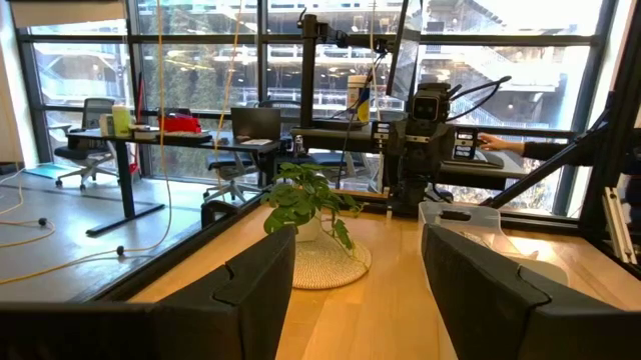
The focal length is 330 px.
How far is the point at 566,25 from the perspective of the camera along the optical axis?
100.35 inches

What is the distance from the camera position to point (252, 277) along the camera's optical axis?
0.224ft

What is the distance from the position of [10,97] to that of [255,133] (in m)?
3.162

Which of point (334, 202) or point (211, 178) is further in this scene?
point (211, 178)

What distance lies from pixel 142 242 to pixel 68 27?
268.3 centimetres

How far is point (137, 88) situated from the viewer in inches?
134.19

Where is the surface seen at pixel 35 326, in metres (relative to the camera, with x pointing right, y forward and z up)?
(-0.033, 0.036, -0.016)

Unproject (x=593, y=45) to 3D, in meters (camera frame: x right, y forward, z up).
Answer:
(2.144, 2.549, 1.098)

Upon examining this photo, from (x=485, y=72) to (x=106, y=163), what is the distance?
157.15 inches

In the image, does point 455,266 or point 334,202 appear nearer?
point 455,266

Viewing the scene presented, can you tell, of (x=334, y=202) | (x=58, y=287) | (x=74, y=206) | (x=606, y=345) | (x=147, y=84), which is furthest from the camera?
(x=147, y=84)

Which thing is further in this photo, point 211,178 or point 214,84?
point 211,178

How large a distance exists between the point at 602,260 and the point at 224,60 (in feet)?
10.695

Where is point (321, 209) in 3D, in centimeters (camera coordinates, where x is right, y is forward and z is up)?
(-0.4, 53.6, -4.3)

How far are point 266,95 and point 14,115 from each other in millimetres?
2886

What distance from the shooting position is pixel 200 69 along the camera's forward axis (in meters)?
3.224

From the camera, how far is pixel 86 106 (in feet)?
11.420

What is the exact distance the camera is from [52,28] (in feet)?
11.301

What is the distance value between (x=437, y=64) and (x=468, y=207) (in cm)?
252.1

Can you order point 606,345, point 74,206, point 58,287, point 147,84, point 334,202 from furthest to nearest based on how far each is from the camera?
point 147,84 → point 74,206 → point 58,287 → point 334,202 → point 606,345

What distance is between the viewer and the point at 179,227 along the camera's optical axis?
108.43 inches

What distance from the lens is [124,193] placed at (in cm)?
285.9

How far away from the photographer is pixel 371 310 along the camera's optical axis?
0.414m
